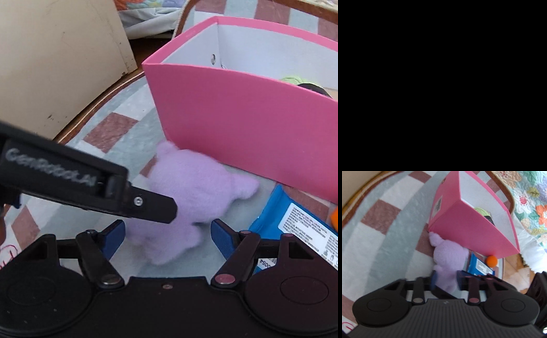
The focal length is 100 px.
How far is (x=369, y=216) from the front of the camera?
13.5 centimetres

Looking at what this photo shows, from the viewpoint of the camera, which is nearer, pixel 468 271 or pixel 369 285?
pixel 369 285

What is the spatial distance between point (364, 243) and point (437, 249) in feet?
0.445

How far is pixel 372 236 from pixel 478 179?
1.072 ft

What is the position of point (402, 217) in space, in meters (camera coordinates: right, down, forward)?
(-0.089, -0.069, 0.177)

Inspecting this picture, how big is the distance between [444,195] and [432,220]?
0.194 ft

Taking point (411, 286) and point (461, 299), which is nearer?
point (461, 299)

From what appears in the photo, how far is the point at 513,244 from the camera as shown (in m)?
0.281

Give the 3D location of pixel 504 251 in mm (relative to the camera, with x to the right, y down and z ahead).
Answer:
(176, 2, 250)

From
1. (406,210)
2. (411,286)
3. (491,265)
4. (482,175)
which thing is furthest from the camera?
(482,175)

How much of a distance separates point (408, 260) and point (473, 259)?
161 mm

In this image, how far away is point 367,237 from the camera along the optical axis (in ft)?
0.423

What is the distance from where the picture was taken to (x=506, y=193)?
1.071ft

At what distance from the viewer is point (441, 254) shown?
16.3 cm

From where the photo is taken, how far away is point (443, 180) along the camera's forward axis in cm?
23.2

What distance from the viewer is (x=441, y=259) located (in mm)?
161

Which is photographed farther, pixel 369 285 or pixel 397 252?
pixel 397 252

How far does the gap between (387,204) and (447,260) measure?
0.174 meters

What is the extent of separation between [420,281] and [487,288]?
0.066 metres

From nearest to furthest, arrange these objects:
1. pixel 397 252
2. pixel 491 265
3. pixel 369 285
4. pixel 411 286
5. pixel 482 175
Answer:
pixel 411 286 < pixel 369 285 < pixel 397 252 < pixel 491 265 < pixel 482 175

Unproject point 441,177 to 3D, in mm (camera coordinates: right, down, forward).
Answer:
(-17, -286, 296)

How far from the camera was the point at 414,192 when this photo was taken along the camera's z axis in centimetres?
20.9

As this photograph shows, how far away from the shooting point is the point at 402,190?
0.191 meters
